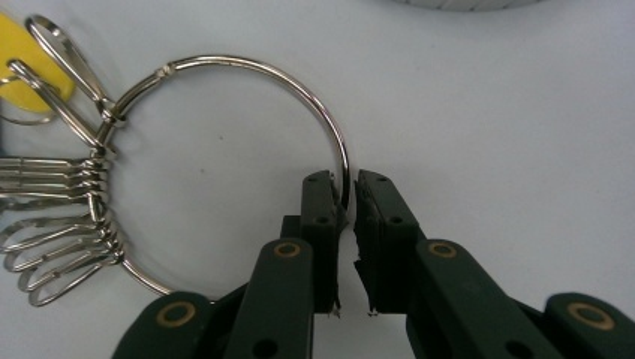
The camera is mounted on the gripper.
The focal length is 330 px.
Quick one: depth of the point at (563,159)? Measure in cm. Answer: The point at (563,159) sits about 11.0 cm away.
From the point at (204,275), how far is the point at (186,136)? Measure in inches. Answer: They're about 2.0 in apart.
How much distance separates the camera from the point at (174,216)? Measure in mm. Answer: About 117 mm.
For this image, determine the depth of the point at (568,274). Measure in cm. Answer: Roughly 11.7 cm from the viewpoint.
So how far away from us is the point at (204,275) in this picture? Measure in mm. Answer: Somewhere near 121 mm.
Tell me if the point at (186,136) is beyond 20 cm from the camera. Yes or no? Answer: No.
